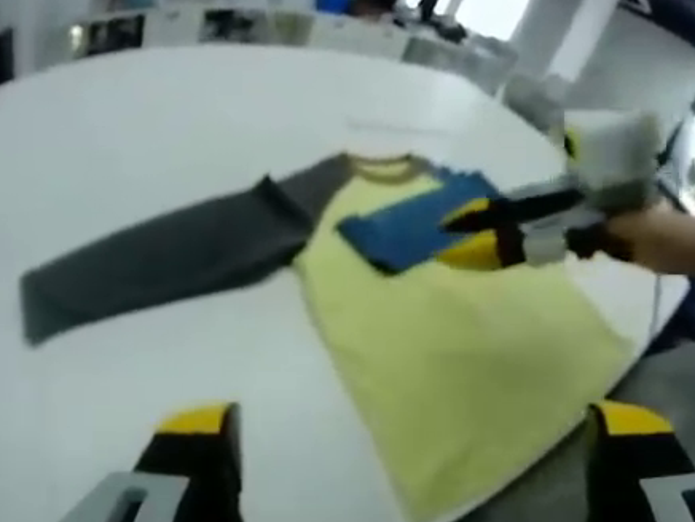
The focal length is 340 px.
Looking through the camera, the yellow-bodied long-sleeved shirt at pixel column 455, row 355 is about 29.2 cm away.
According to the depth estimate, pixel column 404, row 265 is 35.8 cm from the camera.
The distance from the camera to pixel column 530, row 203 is 25.0 cm.
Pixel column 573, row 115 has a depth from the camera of 19.7 cm.
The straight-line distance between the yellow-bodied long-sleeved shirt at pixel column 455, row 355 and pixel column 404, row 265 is 11.2 cm.
